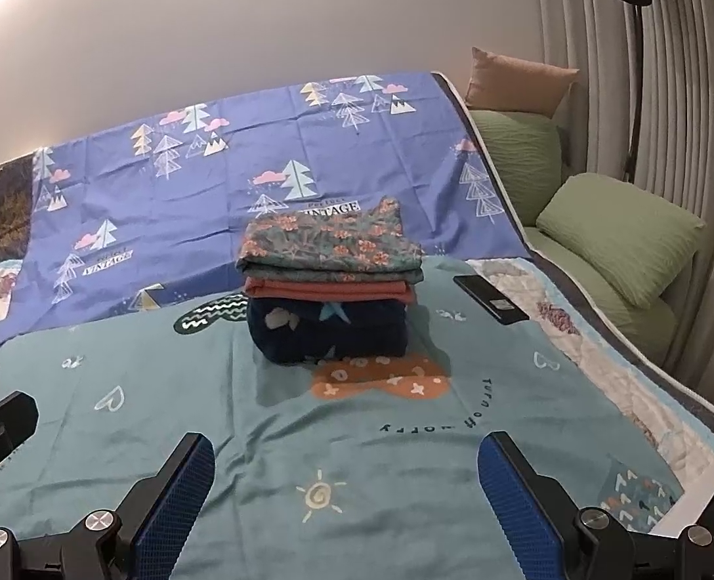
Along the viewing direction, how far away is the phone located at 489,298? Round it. 0.70 m
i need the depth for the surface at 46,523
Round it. 0.25 m
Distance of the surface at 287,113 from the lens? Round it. 1.23 m
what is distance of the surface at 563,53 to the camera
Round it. 1.29 m
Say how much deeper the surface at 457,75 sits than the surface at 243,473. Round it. 1.06 m
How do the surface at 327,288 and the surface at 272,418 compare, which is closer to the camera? the surface at 272,418
